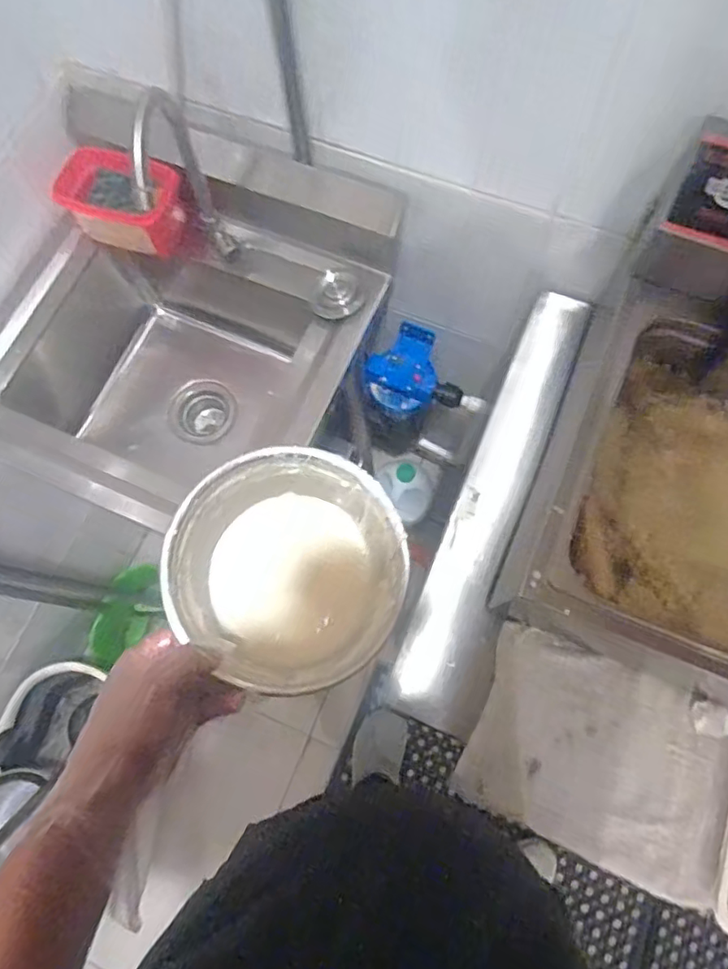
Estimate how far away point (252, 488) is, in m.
0.459
